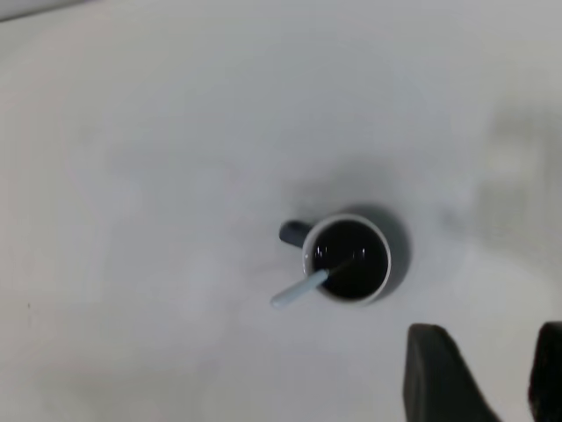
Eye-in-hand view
**Question:** need width of the coffee near x=348, y=239
Roughly is fine.
**Answer:** Best guess: 68mm.

**Question:** Could you estimate how far the coffee near x=348, y=239 is from the camera? Roughly is fine.
**Answer:** 500mm or so.

